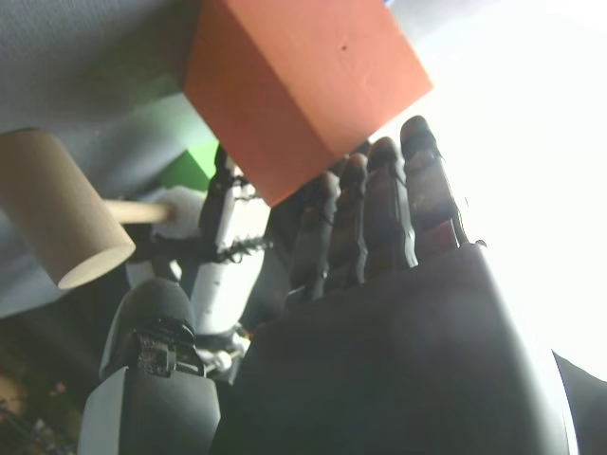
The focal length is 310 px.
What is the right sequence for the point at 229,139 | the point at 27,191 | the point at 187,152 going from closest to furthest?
1. the point at 27,191
2. the point at 229,139
3. the point at 187,152

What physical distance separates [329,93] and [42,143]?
0.14 m

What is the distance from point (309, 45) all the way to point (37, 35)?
0.365 feet

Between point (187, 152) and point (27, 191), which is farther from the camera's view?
point (187, 152)

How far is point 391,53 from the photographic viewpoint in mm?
186

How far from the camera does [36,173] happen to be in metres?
0.14

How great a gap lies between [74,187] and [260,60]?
0.11m

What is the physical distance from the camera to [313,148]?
16.4 centimetres

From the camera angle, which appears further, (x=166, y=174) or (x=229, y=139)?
(x=166, y=174)

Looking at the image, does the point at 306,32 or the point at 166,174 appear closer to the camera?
the point at 306,32

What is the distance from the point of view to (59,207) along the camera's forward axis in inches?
5.61

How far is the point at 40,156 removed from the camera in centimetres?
14.6

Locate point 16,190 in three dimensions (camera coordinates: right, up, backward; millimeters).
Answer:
(-141, 24, -140)

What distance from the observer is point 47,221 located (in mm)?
141

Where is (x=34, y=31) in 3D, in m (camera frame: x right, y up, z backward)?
(-0.101, 0.074, -0.105)

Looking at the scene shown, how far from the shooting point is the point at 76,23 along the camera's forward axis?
0.11 m

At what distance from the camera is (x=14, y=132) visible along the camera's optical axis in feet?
0.47

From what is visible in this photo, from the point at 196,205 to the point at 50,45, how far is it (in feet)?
0.56

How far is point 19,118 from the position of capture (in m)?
0.14

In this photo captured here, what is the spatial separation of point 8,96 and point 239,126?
4.26 inches

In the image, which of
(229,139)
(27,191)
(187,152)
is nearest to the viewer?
(27,191)

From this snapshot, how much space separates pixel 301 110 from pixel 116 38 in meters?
0.09

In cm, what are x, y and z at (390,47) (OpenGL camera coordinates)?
(3.9, 11.7, -18.7)
